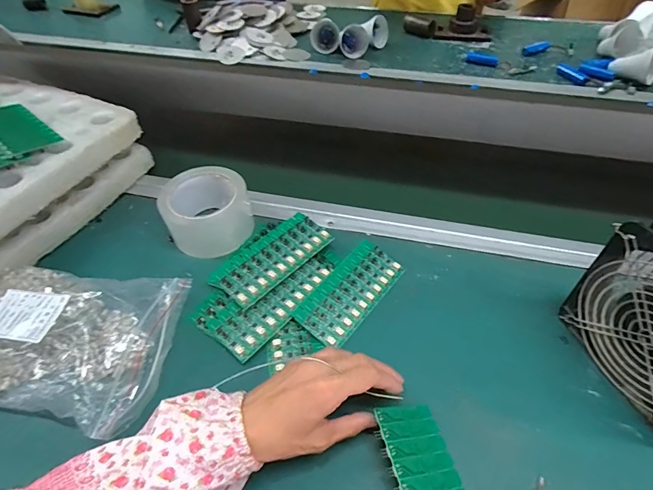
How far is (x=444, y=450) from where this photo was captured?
332mm

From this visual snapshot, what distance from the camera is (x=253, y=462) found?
28.5cm

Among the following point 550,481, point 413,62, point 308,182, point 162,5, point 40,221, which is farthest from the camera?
point 162,5

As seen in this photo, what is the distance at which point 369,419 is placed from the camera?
1.071ft

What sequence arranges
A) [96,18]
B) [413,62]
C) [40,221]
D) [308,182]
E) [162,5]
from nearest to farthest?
[40,221], [308,182], [413,62], [96,18], [162,5]

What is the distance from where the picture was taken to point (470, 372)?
0.390 meters

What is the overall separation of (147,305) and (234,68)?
0.661 meters

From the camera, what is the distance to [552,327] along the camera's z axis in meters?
0.411

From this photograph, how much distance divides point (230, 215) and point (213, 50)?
0.622 meters

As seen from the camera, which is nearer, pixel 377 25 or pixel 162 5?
pixel 377 25

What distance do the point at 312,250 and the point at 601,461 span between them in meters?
0.338

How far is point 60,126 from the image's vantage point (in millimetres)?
542

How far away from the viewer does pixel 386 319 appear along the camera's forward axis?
42.4cm

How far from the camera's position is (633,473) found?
31.5 cm

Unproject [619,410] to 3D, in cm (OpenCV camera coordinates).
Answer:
(27.1, 15.3, 34.8)

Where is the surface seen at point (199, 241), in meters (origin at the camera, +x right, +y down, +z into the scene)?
(-0.158, -0.004, 0.488)

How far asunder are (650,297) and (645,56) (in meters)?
0.673

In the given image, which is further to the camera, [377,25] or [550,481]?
[377,25]

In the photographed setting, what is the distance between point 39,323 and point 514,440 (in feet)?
1.494

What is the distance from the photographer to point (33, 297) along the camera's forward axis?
0.401 meters

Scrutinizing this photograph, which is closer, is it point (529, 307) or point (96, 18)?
point (529, 307)

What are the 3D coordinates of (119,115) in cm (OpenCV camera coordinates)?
(-29.2, -18.3, 55.6)

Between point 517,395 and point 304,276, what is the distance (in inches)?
9.90
